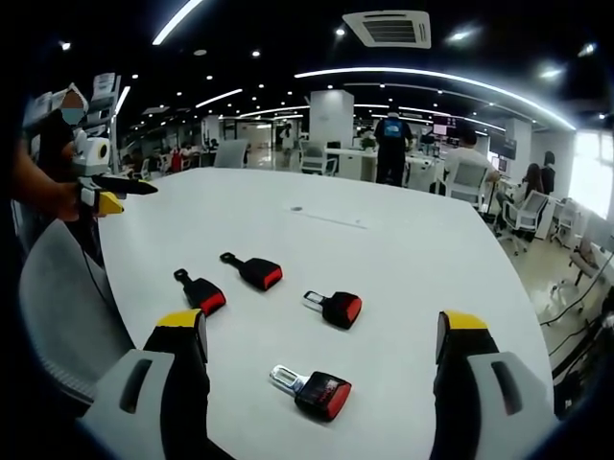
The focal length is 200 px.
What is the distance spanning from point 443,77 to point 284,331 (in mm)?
5150

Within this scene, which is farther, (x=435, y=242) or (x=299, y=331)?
(x=435, y=242)

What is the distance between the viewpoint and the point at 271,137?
595.4 centimetres

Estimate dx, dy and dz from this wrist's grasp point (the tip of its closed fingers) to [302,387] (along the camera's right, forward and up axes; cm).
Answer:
(-1.5, 3.5, -10.7)

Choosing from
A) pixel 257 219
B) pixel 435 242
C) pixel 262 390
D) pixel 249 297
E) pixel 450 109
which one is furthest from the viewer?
pixel 450 109

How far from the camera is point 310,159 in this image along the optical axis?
3121 mm

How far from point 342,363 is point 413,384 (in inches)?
3.84

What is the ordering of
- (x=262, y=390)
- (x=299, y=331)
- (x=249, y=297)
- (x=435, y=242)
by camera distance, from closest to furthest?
(x=262, y=390) → (x=299, y=331) → (x=249, y=297) → (x=435, y=242)

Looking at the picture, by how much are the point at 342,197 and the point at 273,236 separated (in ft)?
1.457

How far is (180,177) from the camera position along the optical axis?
1.448m

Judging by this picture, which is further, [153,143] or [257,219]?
[153,143]

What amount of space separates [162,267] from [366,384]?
17.91 inches

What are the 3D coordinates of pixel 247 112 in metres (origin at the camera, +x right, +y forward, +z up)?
(-2.251, 5.938, 3.894)

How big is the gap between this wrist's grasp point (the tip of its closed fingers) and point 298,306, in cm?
19.4

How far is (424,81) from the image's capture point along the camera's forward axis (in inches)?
134.92

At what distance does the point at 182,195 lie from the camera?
3.052 feet

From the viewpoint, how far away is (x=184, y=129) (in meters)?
5.164

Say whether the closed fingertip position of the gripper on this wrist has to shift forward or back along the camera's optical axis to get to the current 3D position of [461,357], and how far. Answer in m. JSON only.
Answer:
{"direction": "back", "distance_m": 0.073}

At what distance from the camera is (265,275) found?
332 millimetres

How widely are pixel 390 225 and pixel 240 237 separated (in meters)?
0.452

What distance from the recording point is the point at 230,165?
5.527 ft

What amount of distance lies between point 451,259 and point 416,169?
290.5cm

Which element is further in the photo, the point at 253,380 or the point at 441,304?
the point at 441,304

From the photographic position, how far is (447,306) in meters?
0.285

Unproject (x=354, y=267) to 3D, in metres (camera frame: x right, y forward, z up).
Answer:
(0.084, 0.405, -0.086)

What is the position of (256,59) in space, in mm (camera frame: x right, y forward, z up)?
(-1343, 3451, 3920)

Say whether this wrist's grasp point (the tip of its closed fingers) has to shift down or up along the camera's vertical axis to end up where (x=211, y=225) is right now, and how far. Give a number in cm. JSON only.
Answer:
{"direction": "up", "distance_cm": 6.2}
